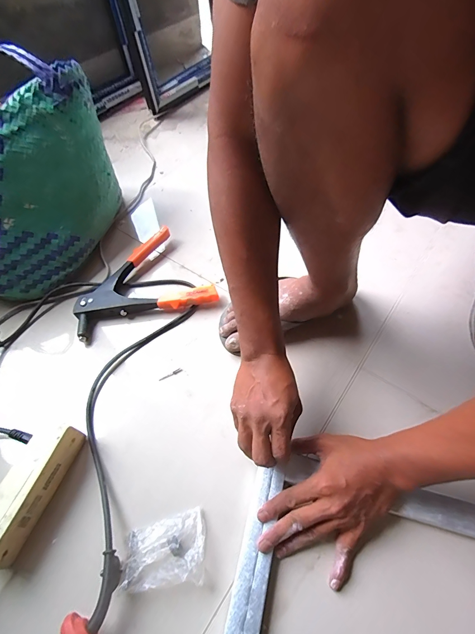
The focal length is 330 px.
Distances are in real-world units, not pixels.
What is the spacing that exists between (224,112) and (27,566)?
0.53m

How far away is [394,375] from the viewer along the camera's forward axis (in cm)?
50.0

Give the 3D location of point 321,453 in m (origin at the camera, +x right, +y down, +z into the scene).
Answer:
(0.104, 0.169, 0.404)

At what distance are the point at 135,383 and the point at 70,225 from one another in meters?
0.32

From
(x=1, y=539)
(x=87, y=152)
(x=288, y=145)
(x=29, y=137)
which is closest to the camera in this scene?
(x=288, y=145)

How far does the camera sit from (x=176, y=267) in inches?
25.16

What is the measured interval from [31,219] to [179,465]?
466 millimetres

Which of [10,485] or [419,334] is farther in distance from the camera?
[419,334]

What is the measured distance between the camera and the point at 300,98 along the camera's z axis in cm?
19.3

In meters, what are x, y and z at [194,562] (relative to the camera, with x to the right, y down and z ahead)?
(-0.048, 0.274, 0.363)

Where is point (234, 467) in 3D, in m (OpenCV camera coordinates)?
(-0.004, 0.198, 0.429)

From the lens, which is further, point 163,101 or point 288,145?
point 163,101

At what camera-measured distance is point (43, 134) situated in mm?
526

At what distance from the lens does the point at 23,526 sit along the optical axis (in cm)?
38.4

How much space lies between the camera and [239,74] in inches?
10.11

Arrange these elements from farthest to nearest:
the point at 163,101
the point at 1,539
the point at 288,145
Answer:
the point at 163,101 → the point at 1,539 → the point at 288,145

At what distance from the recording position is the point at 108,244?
670mm

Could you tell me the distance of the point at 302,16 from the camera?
0.527 feet

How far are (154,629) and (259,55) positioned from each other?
0.52 m

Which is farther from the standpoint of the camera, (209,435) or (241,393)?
(209,435)

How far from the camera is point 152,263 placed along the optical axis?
64.7 centimetres

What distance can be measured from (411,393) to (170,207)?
0.61 meters

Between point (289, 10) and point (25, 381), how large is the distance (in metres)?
0.84
